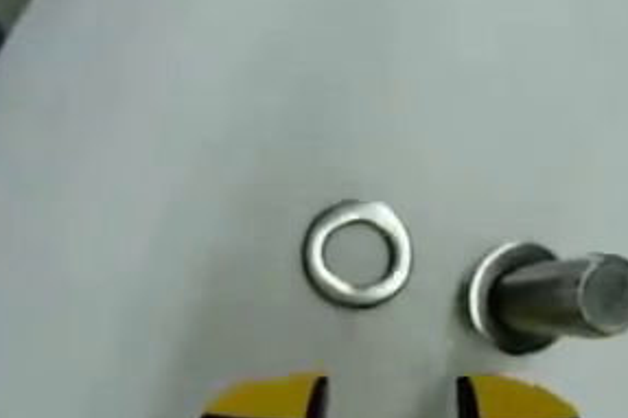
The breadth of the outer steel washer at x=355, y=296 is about 0.035 metres.
